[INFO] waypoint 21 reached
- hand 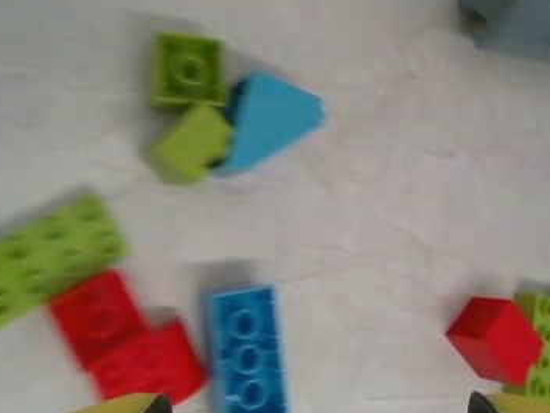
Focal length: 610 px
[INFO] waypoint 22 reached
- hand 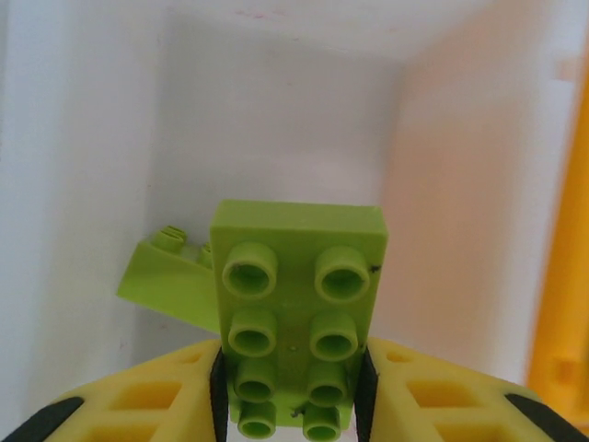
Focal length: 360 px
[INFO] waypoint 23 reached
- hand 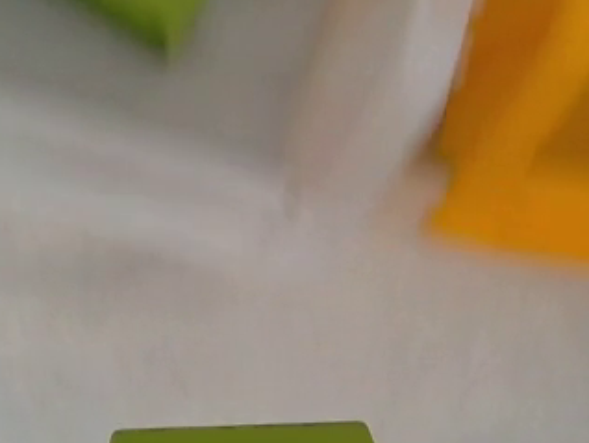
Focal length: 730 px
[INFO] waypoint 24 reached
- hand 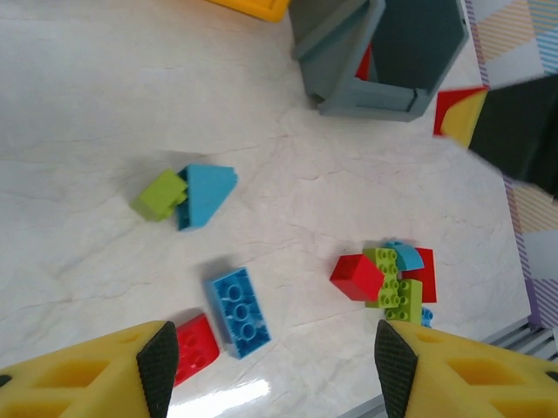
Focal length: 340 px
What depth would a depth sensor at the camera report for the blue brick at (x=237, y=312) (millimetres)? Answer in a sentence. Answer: In camera coordinates, the blue brick at (x=237, y=312) has a depth of 273 mm.
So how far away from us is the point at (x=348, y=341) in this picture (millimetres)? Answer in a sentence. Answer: The camera sees the point at (x=348, y=341) at a depth of 348 mm.
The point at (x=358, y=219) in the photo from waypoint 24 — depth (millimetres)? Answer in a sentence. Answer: The point at (x=358, y=219) in the photo from waypoint 24 appears at a camera distance of 387 mm.
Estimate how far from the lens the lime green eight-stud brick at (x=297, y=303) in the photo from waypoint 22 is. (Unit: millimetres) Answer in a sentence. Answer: The camera is separated from the lime green eight-stud brick at (x=297, y=303) in the photo from waypoint 22 by 70 mm.
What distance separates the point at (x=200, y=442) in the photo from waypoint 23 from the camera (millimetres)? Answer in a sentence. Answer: The point at (x=200, y=442) in the photo from waypoint 23 sits 77 mm from the camera.
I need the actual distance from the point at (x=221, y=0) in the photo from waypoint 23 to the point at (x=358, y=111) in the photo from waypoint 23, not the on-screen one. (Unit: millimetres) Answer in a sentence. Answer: The 3D distance between the point at (x=221, y=0) in the photo from waypoint 23 and the point at (x=358, y=111) in the photo from waypoint 23 comes to 74 mm.
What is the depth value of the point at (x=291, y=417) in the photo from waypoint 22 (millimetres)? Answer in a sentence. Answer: The camera sees the point at (x=291, y=417) in the photo from waypoint 22 at a depth of 87 mm.
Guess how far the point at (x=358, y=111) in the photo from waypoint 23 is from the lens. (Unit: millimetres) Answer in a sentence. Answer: The point at (x=358, y=111) in the photo from waypoint 23 appears at a camera distance of 142 mm.
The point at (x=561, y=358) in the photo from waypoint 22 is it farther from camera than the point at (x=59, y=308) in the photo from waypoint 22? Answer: No
